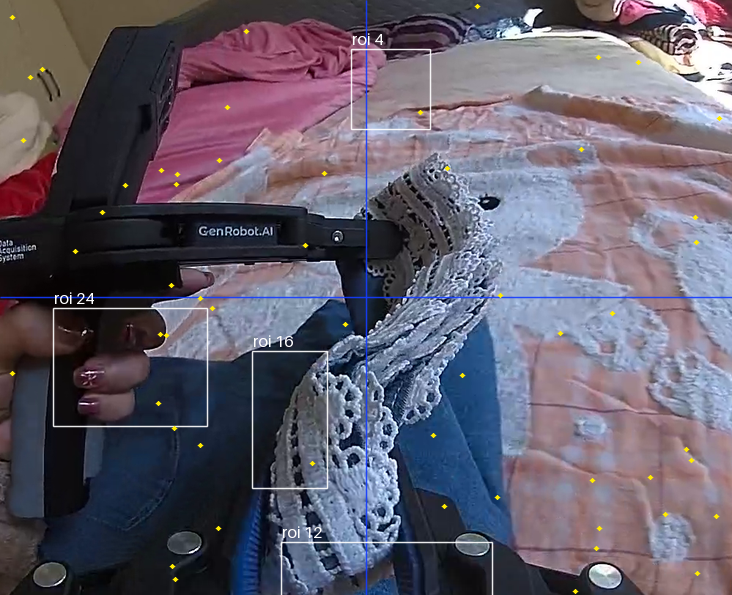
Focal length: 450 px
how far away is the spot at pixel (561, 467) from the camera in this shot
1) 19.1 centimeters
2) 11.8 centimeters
1) 19.1 centimeters
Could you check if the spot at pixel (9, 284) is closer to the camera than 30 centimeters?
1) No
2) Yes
2) Yes
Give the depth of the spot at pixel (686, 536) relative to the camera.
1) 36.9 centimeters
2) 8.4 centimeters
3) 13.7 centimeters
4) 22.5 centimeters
3) 13.7 centimeters
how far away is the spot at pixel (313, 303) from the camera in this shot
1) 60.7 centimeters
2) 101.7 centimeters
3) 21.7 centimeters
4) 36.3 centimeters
4) 36.3 centimeters
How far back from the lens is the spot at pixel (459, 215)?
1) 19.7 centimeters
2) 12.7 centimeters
1) 19.7 centimeters
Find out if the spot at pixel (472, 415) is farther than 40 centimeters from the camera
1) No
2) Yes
1) No
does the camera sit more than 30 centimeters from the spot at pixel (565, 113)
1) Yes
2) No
1) Yes
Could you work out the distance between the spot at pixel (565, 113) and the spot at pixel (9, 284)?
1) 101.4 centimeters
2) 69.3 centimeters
2) 69.3 centimeters
